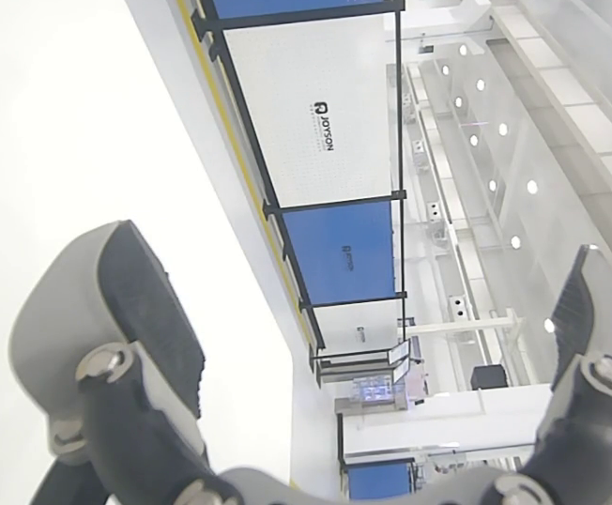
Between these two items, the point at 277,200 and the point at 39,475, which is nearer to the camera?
the point at 39,475

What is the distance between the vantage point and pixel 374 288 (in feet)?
10.056

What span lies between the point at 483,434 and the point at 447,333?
1.390m

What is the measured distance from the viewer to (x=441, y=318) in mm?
5032

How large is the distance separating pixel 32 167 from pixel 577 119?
4351 millimetres

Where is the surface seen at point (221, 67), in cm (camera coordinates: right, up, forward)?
(-47.1, 103.2, 241.5)

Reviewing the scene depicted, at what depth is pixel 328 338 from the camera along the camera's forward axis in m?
3.644

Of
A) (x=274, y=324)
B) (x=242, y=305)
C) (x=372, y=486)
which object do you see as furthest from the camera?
(x=372, y=486)

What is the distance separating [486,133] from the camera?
5.542m

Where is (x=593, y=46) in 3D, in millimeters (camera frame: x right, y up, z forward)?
(2696, 1936, 3637)

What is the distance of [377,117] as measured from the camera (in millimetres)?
2147

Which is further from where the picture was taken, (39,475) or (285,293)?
(285,293)

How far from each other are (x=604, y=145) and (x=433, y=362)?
9.451 feet

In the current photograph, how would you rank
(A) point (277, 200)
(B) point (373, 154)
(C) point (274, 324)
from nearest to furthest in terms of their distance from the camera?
1. (C) point (274, 324)
2. (B) point (373, 154)
3. (A) point (277, 200)

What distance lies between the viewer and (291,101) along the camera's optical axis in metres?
2.155

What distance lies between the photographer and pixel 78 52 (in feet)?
1.167

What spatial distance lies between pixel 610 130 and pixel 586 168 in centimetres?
43.2

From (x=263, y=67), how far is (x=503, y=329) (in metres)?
4.091

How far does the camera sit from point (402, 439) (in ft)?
12.463

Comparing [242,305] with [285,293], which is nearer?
[242,305]

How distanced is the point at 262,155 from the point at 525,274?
3.738 meters

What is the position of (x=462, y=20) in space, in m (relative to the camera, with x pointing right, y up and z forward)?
(1.862, 2.780, 4.816)

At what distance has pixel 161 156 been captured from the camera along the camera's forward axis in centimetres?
49.4
